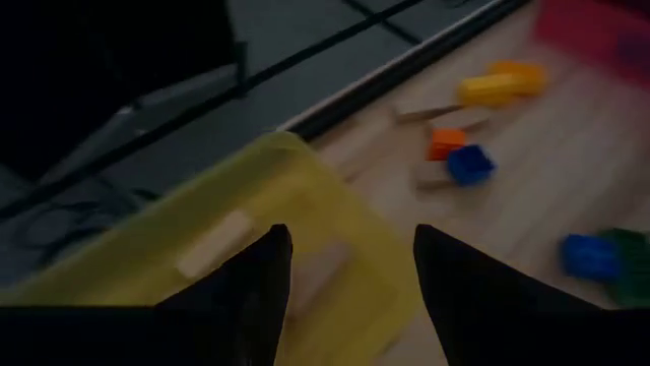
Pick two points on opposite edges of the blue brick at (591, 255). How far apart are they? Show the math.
Physical size ≈ 3.7 cm
Edge pixels: (588, 279), (594, 237)
Size in the image = sqrt((594 - 588)^2 + (279 - 237)^2) = 42 px
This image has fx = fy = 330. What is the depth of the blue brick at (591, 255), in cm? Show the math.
Depth = focal length * physical size / size in the image = 330 * 3.7 / 42 = 29.1 cm
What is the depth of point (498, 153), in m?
0.364
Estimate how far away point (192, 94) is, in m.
1.615
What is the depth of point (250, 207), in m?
0.317
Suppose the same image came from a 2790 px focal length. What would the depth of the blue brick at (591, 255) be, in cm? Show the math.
Depth = focal length * physical size / size in the image = 2790 * 3.7 / 42 = 245.8 cm
